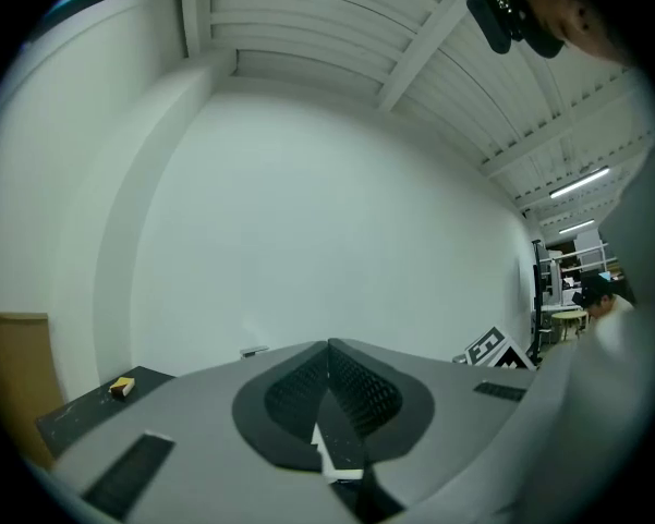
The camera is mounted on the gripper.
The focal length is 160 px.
Compute the depth of the spot at pixel (414,219) in camera coordinates. Reply in plain English. Answer: The range from the camera to the spot at pixel (414,219) is 99.4 cm.
What's the distance from my viewpoint to the spot at pixel (293,209)? Reply in plain English. Answer: The distance between the camera and the spot at pixel (293,209) comes out to 74.9 cm.
Not the pixel distance, the real one: how far is the spot at pixel (298,330) from the spot at pixel (395,111)? Reply in plain English. Answer: The real-world distance between the spot at pixel (298,330) and the spot at pixel (395,111) is approximately 217.6 cm.
Are the camera and the spot at pixel (403,268) more than 180 cm apart? (yes/no) Answer: no
Say which is nearer to the lens: the spot at pixel (422,147) or the spot at pixel (261,313). Reply in plain English. Answer: The nearer to the camera, of the spot at pixel (422,147) and the spot at pixel (261,313), is the spot at pixel (261,313).
Need depth of the spot at pixel (298,330) from the camera. Reply in plain English. Answer: The distance from the camera to the spot at pixel (298,330) is 65.4 cm.
Tell me how far into the scene the spot at pixel (395,111) sits, measured from the camera. Reply in plain English. Answer: The z-distance from the camera to the spot at pixel (395,111) is 130.6 cm.
